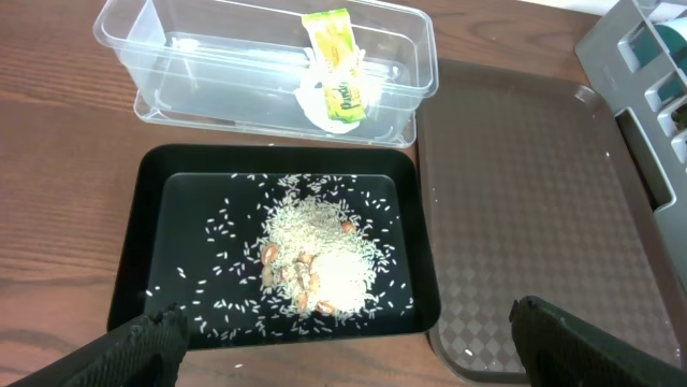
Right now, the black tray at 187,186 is 0.31 m from the gripper tips.
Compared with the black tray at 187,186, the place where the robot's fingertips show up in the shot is lower.
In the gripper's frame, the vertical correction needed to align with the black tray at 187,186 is 0.08 m down.
